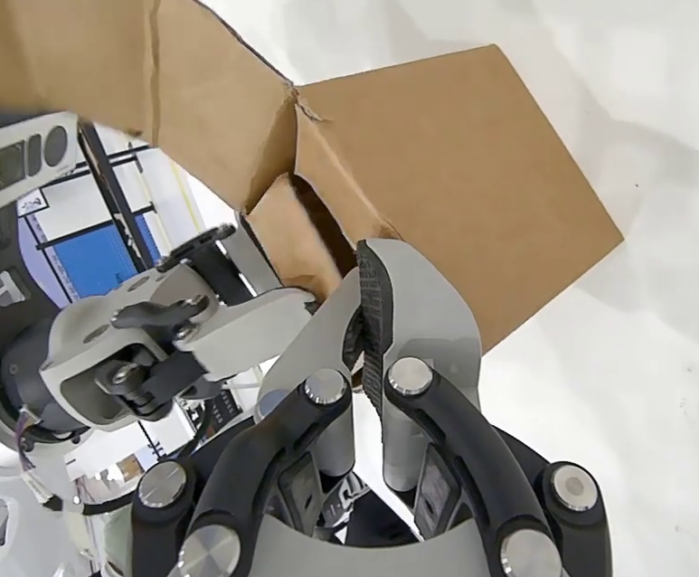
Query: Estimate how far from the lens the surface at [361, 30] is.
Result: 7 inches.
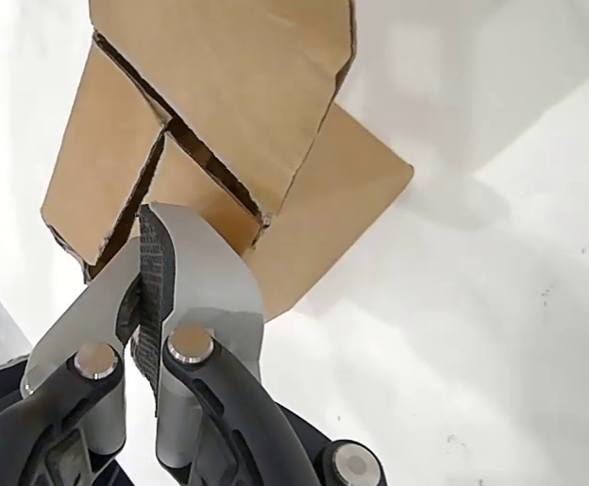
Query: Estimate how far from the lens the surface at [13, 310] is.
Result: 16 inches.
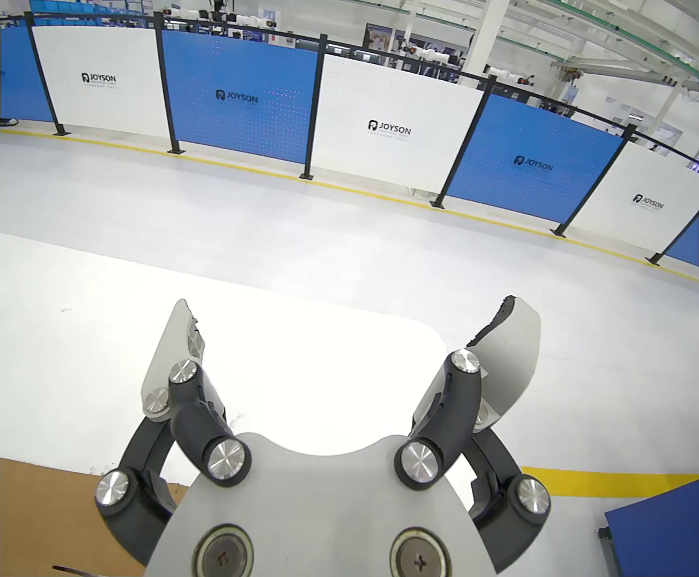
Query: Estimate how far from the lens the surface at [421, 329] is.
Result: 18 inches.
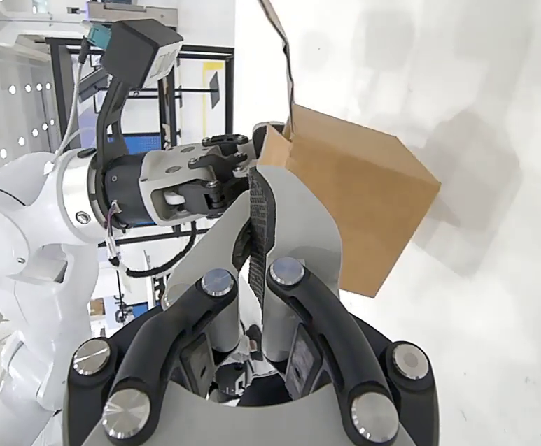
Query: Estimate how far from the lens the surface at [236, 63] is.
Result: 23 inches.
